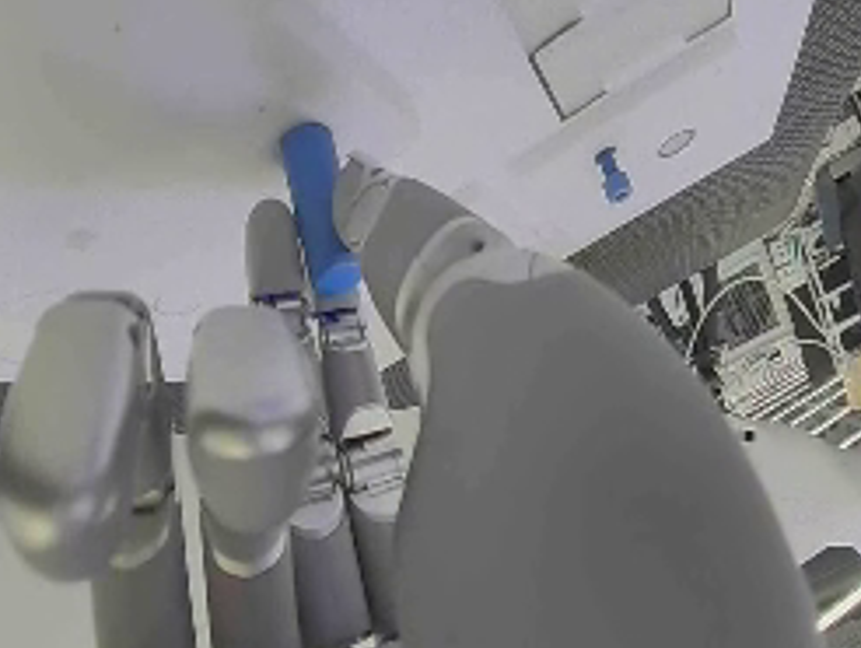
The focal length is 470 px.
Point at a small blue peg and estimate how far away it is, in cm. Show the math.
Location: (316, 204)
Edges: (301, 123), (339, 297)
Apparent size = sqrt((339 - 301)**2 + (297 - 123)**2) = 178 px
Real size ~ 4.8 cm
Distance = focal length * real size / apparent size = 470 * 4.8 / 178 = 12.7 cm
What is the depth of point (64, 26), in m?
0.077
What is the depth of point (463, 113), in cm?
16.3
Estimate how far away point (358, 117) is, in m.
0.146
